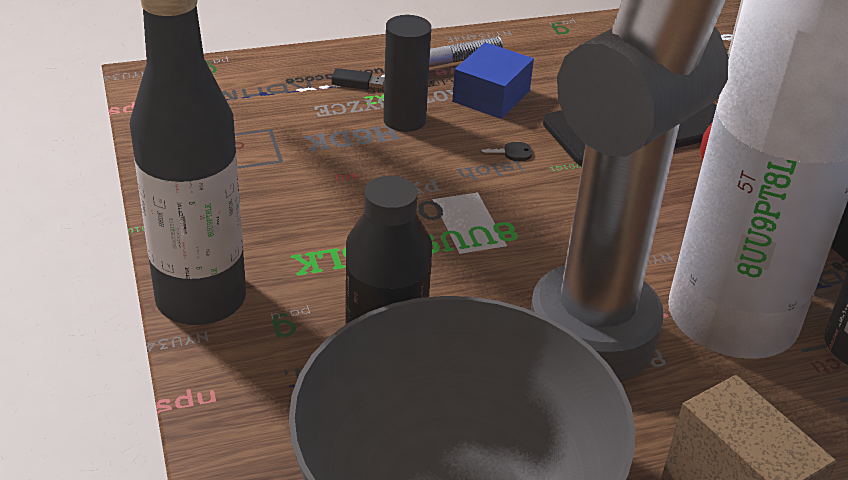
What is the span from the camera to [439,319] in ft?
2.17

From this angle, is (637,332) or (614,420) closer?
(614,420)

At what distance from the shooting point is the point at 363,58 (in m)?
0.99

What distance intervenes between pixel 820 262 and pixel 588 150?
173 millimetres

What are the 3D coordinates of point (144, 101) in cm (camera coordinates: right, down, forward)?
(-15.8, -7.8, 63.3)

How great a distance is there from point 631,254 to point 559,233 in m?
0.16

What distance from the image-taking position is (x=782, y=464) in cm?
53.7

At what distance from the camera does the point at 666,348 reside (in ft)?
2.39

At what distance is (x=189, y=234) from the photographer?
67.6 cm

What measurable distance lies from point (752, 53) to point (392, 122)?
14.04 inches

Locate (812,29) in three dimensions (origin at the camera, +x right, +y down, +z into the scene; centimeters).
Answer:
(20.0, -10.8, 57.9)

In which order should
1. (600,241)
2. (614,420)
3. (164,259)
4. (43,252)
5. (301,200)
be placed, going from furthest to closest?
(43,252)
(301,200)
(164,259)
(600,241)
(614,420)

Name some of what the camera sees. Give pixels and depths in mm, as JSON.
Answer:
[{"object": "block", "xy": [492, 80], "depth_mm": 912}, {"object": "cylinder", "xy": [406, 72], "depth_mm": 870}]

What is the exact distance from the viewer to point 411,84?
2.879 ft

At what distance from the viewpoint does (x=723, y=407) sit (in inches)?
22.19

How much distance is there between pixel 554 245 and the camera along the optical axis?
0.80 m

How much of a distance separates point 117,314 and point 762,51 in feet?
4.82

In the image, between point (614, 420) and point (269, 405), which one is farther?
point (269, 405)
